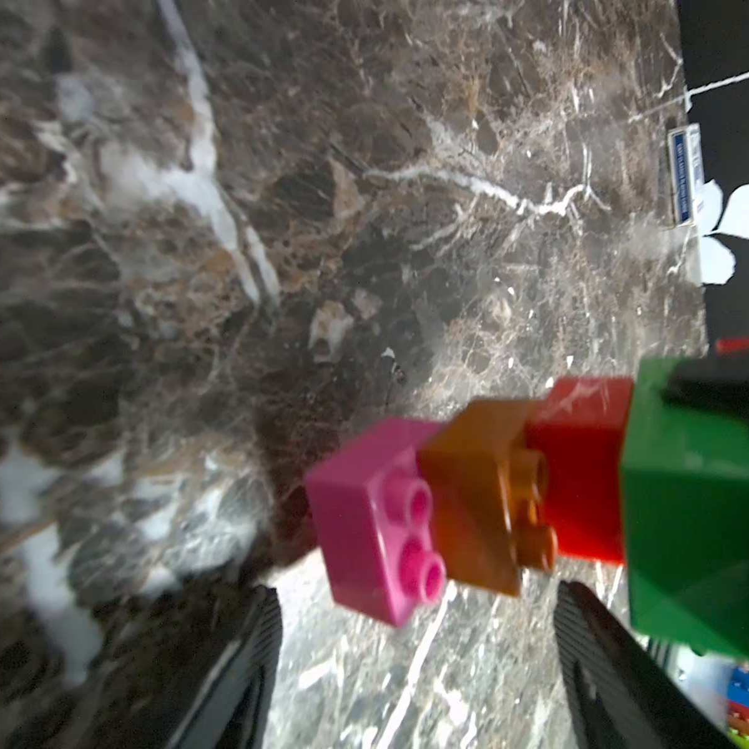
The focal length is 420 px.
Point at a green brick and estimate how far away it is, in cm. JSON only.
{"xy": [694, 474], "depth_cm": 6.6}
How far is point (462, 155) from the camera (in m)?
0.160
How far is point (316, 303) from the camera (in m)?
0.110
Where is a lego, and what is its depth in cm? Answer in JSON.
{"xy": [369, 495], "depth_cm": 8.1}
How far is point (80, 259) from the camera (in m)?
0.073
